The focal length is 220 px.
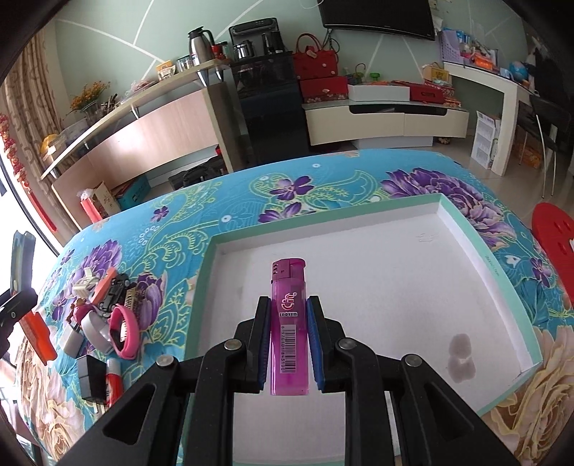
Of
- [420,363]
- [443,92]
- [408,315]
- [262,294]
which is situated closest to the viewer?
[420,363]

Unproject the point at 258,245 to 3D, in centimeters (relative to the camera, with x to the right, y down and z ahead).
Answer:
(-3.3, -0.2, 25.7)

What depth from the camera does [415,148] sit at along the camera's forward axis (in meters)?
1.267

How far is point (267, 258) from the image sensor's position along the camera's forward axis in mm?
244

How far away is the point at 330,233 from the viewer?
25.0cm

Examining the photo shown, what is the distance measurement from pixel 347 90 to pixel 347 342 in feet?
4.950

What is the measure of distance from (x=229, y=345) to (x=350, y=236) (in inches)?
7.80

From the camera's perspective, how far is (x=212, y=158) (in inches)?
50.51

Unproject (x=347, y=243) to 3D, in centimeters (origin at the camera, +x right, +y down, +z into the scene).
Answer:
(6.8, -0.4, 23.5)

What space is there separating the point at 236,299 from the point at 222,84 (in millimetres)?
1278

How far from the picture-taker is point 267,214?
0.300 metres

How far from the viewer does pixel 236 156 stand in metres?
1.119

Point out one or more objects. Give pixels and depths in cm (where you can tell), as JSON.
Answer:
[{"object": "black toy car", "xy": [113, 296], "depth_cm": 22.5}, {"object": "purple lighter", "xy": [290, 330], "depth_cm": 10.4}, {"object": "red stool", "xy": [556, 233]}, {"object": "pink wristband", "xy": [124, 332], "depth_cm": 18.7}, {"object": "white band", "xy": [95, 328]}, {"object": "block", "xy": [90, 376]}]

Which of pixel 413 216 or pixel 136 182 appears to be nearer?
pixel 413 216

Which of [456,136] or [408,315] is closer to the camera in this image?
[408,315]

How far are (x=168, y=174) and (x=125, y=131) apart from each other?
1.788ft

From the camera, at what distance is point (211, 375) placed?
0.057 meters

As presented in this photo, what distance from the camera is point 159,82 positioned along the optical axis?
0.602 meters
